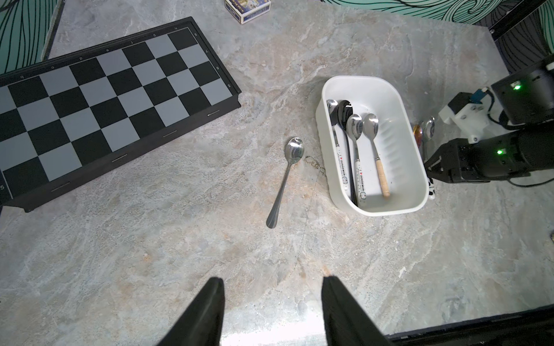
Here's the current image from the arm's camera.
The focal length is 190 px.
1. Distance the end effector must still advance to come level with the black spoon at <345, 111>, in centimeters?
34.9 cm
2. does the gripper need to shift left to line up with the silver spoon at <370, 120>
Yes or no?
no
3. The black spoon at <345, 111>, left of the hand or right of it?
right
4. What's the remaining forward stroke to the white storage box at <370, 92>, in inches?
14.6 in
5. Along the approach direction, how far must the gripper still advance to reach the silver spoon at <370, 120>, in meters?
0.349 m
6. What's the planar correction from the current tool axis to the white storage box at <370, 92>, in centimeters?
right 20.1 cm, then up 5.0 cm
